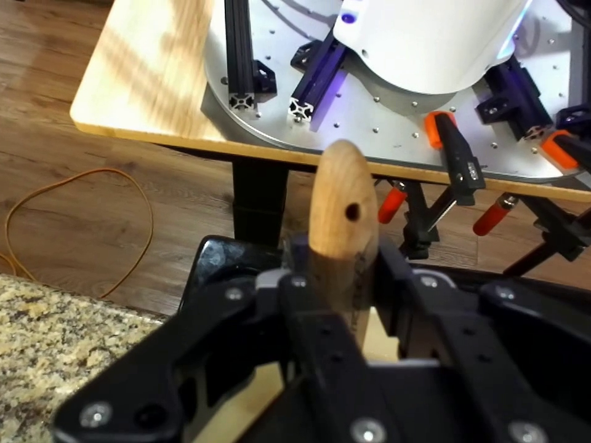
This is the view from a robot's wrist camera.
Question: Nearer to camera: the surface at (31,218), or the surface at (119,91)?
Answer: surface at (119,91)

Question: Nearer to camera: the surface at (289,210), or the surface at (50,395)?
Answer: surface at (50,395)

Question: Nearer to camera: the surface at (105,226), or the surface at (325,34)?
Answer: surface at (325,34)

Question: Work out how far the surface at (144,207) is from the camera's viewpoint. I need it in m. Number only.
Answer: 1.35

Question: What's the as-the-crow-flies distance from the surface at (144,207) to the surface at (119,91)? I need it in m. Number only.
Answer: 0.94

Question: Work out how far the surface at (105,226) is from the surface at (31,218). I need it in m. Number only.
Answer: 0.22

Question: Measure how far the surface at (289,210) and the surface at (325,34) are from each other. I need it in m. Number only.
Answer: 0.92

